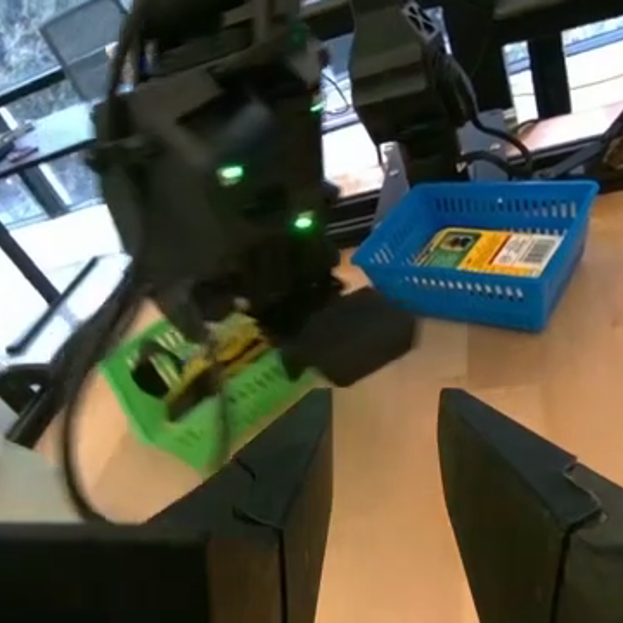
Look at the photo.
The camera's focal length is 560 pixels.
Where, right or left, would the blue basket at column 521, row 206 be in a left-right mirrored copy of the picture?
Left.
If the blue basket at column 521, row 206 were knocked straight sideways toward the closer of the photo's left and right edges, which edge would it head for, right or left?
Right.
